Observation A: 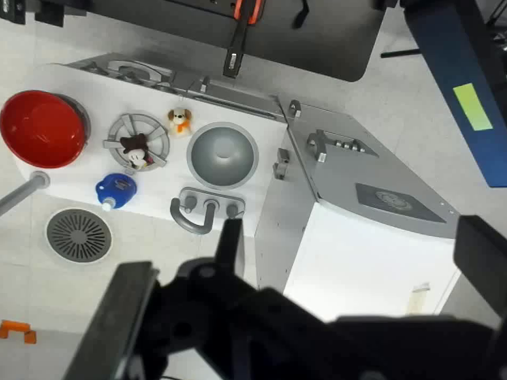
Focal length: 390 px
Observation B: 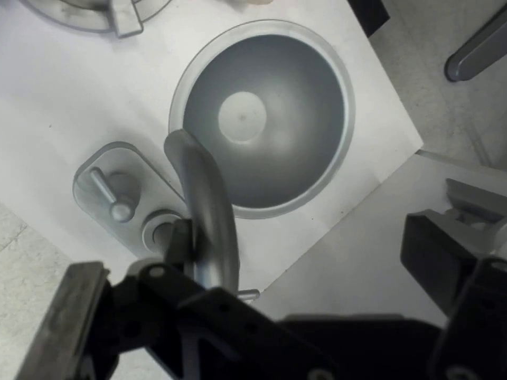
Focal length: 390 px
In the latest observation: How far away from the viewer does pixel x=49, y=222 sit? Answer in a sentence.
The depth is 0.3m.

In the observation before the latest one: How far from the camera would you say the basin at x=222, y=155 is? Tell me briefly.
0.9m from the camera.

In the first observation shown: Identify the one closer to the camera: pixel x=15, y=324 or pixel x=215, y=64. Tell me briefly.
Pixel x=215, y=64, by the look of it.

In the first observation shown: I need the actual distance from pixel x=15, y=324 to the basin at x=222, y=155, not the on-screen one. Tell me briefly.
Around 1.3m.

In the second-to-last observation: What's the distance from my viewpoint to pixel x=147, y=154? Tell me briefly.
Close to 0.9m.

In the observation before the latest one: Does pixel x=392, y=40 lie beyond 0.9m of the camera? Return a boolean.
True

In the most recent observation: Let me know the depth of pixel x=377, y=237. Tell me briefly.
0.3m.

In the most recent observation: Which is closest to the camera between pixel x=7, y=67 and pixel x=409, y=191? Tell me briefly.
Should be pixel x=7, y=67.

